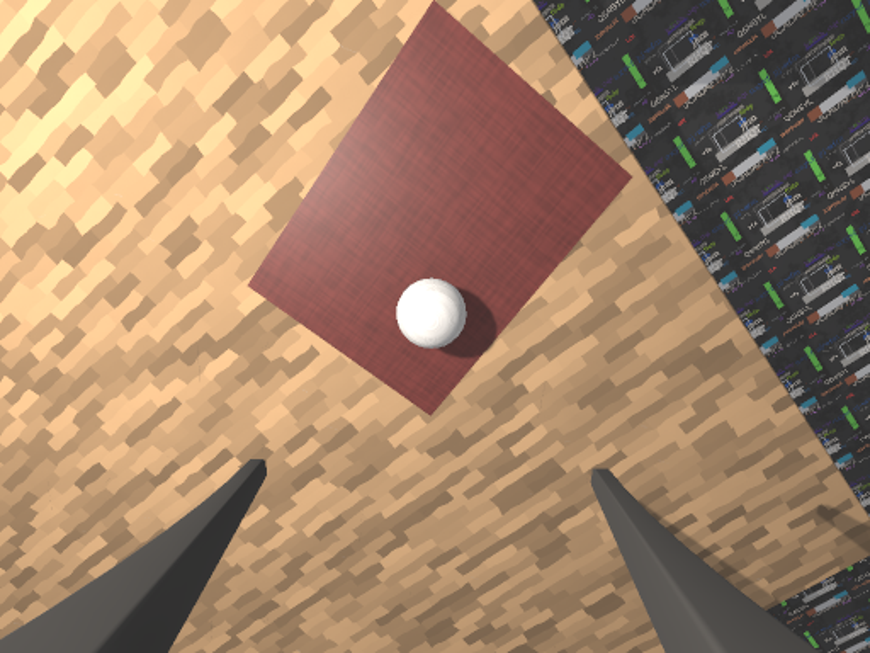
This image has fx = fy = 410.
[request] sideways move needed to align with the point at [425, 232]?
[reply] 1.1 centimetres left
[request] sideways move needed to align with the point at [728, 422]?
Options: 27.2 centimetres right | 27.2 centimetres left
[reply] 27.2 centimetres right
[request] sideways move needed to align with the point at [515, 165]?
Options: 6.2 centimetres right | 6.2 centimetres left
[reply] 6.2 centimetres right
[request] Looking down the gripper's axis, how far ahead of the tips is the ball?
Options: 10.1 centimetres | 18.5 centimetres
[reply] 18.5 centimetres
[request] How big a vertical shift, in the end effector's frame, aims the gripper at the point at [515, 165]?
Options: 10.7 centimetres down | 10.7 centimetres up
[reply] 10.7 centimetres up
[request] Based on the hand-eye camera, up or down to aim at the point at [425, 232]?
Options: down | up
[reply] up
